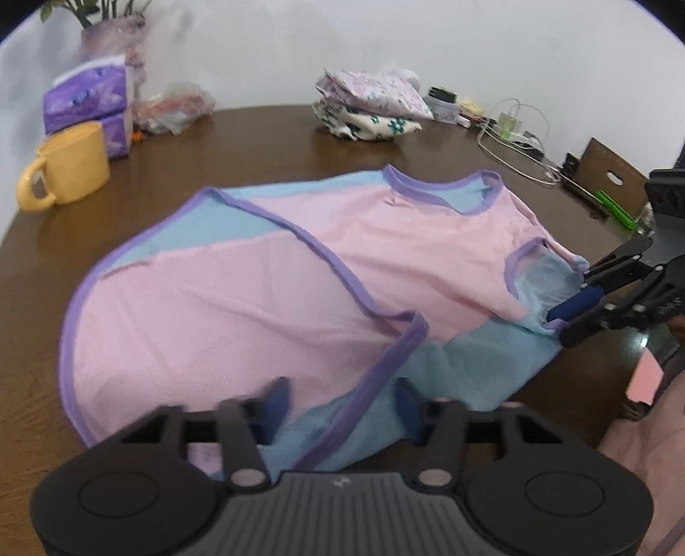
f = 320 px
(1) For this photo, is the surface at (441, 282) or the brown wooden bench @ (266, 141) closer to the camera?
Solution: The surface at (441, 282)
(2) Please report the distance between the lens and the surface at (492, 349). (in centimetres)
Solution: About 21.0 centimetres
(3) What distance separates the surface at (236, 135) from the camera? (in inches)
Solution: About 16.8 inches
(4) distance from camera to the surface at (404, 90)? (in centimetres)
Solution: About 45.8 centimetres
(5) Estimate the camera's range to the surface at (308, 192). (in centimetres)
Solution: About 31.0 centimetres
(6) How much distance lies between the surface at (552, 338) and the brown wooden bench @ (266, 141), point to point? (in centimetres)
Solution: About 44.5 centimetres
